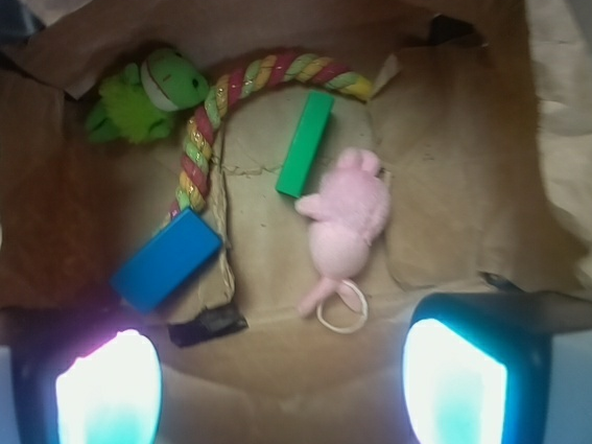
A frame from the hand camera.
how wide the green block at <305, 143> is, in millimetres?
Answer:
roughly 16 mm
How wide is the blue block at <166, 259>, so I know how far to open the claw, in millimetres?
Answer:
roughly 32 mm
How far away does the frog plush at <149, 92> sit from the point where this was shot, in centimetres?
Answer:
roughly 19.8 cm
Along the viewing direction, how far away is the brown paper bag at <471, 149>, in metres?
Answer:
roughly 0.211 m
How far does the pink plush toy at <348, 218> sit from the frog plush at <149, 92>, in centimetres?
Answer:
roughly 13.4 cm
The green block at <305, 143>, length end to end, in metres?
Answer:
roughly 0.061 m
